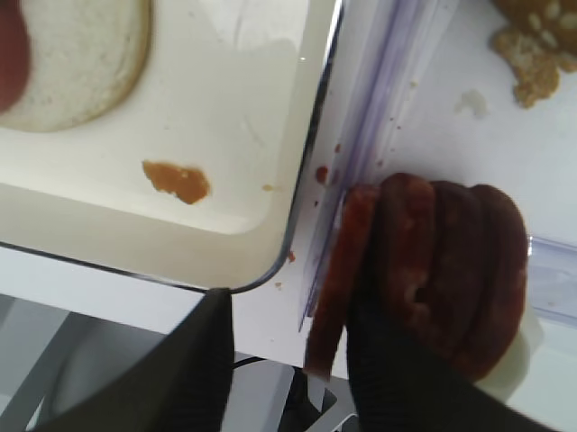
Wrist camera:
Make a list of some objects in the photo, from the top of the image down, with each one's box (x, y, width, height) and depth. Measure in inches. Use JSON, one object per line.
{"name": "round bread slice", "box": [0, 0, 151, 132], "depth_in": 5.3}
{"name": "white tray", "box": [0, 0, 334, 287], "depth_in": 5.8}
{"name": "brown food crumb", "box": [491, 27, 69, 82], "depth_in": 5.2}
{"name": "brown food crumb", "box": [142, 161, 68, 43], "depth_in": 6.6}
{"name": "brown food crumb", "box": [316, 166, 12, 18], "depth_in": 6.4}
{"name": "clear plastic container", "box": [528, 238, 49, 90], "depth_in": 6.6}

